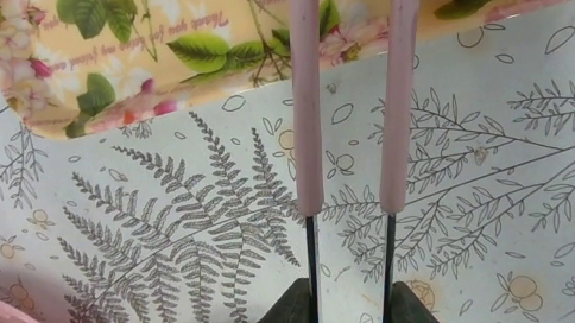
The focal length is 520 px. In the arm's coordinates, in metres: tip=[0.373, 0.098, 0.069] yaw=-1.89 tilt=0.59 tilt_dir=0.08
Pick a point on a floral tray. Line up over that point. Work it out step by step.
Floral tray: pixel (130, 26)
Where the gripper would land: (392, 225)
Gap right in the image ≈ -0.105 m
Gap up in the image ≈ 0.077 m
Image right, in the arm's axes = (cos(yaw), sin(yaw)) = (cos(-1.89), sin(-1.89)) = (-0.314, -0.949)
Image up, in the arm's axes = (-sin(yaw), cos(yaw)) = (0.949, -0.314)
Move = gap right · image right + gap up · image up = -0.105 · (-0.314, -0.949) + 0.077 · (0.949, -0.314) = (0.106, 0.075) m
Goal = tip + move = (0.373, 0.098) + (0.106, 0.075) = (0.479, 0.173) m
Length of the move = √(0.106² + 0.075²) = 0.130 m
Lined up before moving (within 0.02 m)? 0.130 ≥ 0.02, so no
